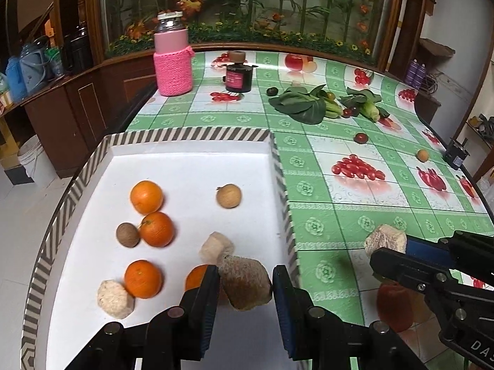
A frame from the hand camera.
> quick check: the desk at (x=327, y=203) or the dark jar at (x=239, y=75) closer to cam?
The desk is nearer the lens.
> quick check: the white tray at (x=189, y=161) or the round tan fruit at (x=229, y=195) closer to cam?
The round tan fruit is nearer the lens.
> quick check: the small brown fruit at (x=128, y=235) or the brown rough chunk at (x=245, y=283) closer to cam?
The brown rough chunk is nearer the lens.
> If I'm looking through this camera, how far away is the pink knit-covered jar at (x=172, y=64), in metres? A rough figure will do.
Roughly 0.33 metres from the viewpoint.
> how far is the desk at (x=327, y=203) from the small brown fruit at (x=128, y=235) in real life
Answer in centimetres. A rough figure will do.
I'd say 21 centimetres.
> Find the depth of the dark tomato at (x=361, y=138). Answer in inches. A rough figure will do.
The depth is 12 inches.
